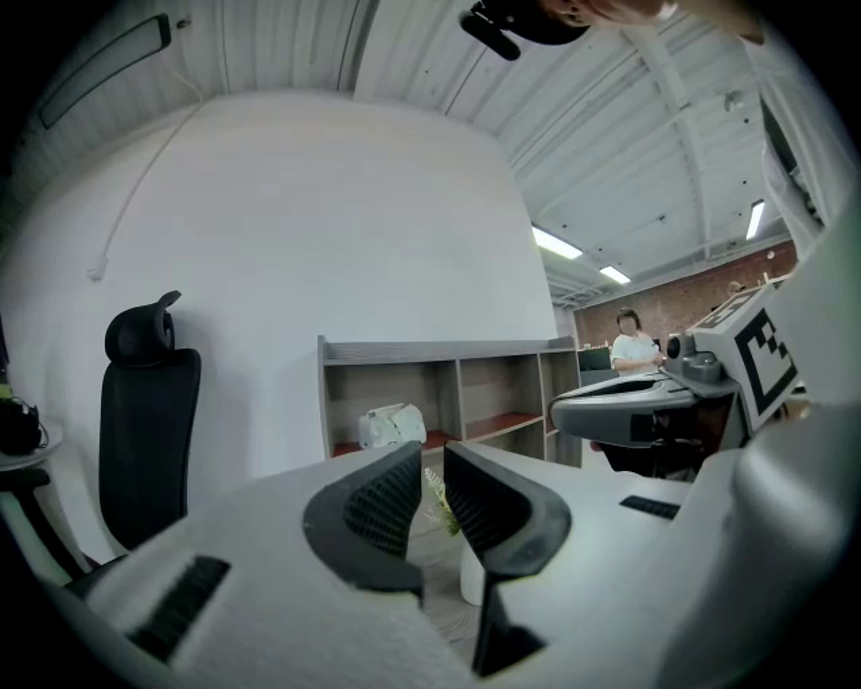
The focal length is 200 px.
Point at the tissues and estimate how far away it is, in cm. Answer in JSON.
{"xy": [392, 424], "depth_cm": 41.7}
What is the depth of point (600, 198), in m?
1.592
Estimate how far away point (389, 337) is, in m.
0.569
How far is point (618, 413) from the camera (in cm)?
10.5
